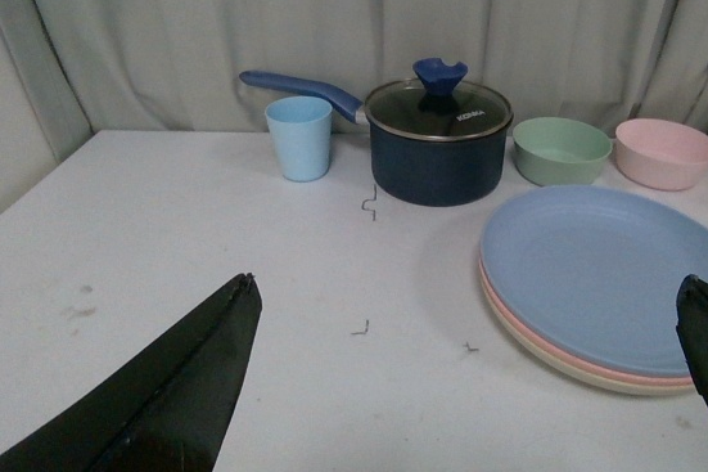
[INFO] hand lateral shift for the blue plate located at 589,263: Right: 158 mm.
[INFO] fingertips to the blue plate located at 589,263 along approach axis: 294 mm.
